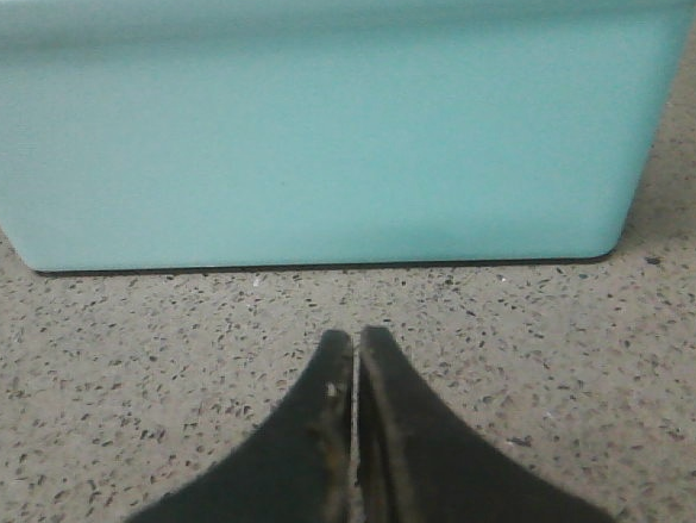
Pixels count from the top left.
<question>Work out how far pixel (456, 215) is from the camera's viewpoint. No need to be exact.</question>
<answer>Around 8 in.</answer>
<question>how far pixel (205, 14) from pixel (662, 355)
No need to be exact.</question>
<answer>Around 7 in.</answer>
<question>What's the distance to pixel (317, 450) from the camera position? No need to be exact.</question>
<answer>Around 3 in.</answer>
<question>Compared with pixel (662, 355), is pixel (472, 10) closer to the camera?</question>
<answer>Yes.</answer>
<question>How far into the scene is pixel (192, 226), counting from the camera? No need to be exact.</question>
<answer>Around 8 in.</answer>
